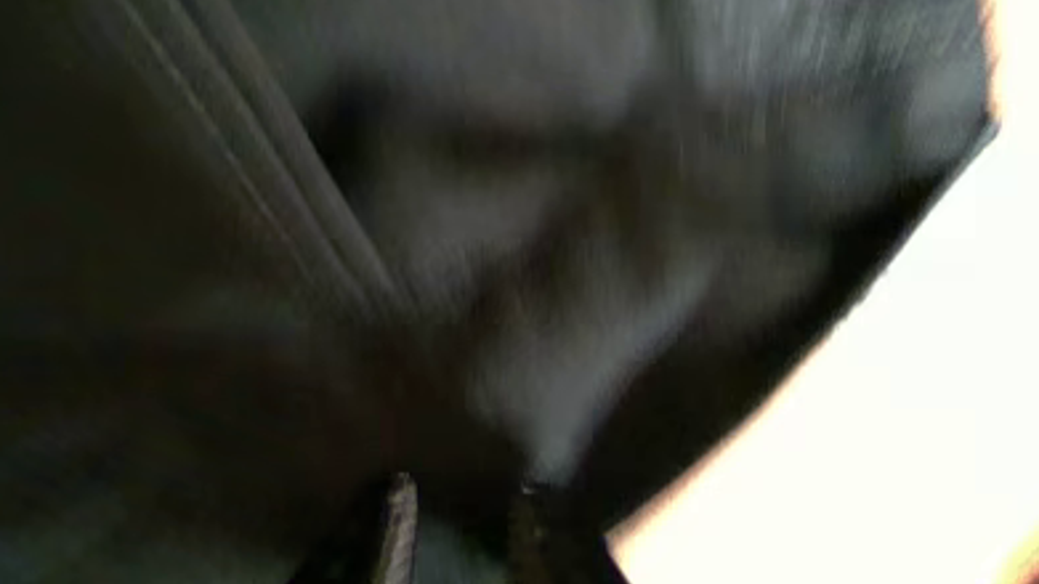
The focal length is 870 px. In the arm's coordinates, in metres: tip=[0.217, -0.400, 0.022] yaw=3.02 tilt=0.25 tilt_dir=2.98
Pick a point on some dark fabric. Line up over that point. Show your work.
Dark fabric: pixel (290, 110)
Spot straight below the gripper: (414, 371)
Offset right in the image ~ -0.013 m
Offset up in the image ~ 0.039 m
Image right, in the arm's axes = (cos(yaw), sin(yaw)) = (cos(3.02), sin(3.02)) = (-0.993, 0.121)
Image up, in the arm's axes = (-sin(yaw), cos(yaw)) = (-0.121, -0.993)
Move = offset right * image right + offset up * image up = -0.013 * (-0.993, 0.121) + 0.039 * (-0.121, -0.993) = (0.008, -0.040) m
Target = tip + move = (0.217, -0.400) + (0.008, -0.040) = (0.225, -0.440) m
Distance to move = sqrt(0.008**2 + (-0.040)**2) = 0.041 m
Lined up before the move (within 0.02 m)? 0.041 >= 0.02, so no
